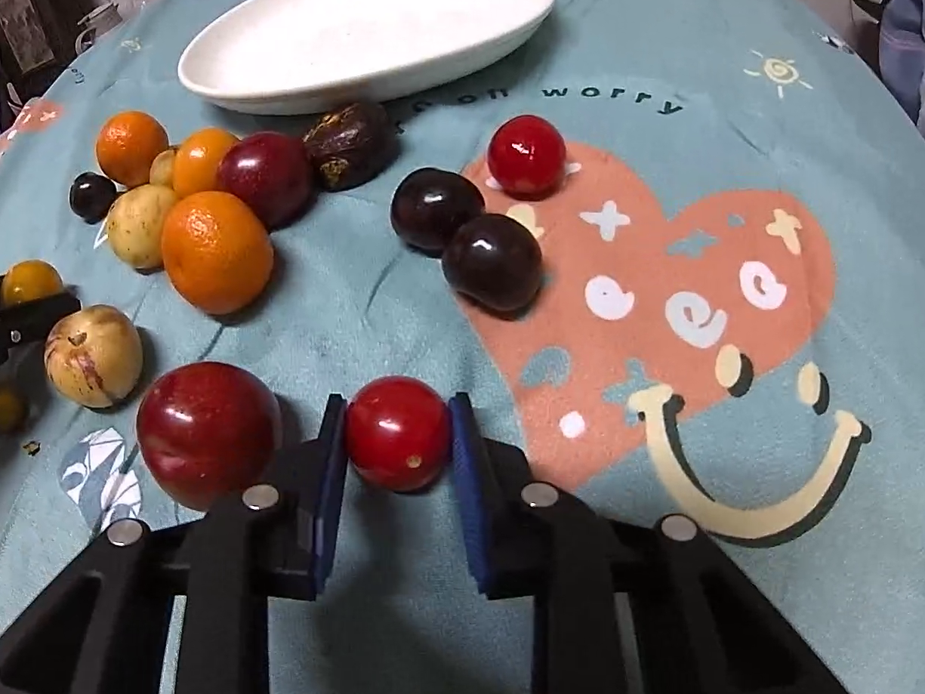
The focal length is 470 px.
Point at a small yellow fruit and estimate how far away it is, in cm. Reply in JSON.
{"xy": [28, 280], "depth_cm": 16.7}
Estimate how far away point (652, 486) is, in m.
0.098
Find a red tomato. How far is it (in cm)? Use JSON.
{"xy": [397, 424], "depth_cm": 10.5}
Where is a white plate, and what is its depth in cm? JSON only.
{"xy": [384, 28], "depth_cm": 29.0}
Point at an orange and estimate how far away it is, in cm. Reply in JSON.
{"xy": [217, 250], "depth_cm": 14.3}
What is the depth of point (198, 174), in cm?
18.6
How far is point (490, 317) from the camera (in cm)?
14.2
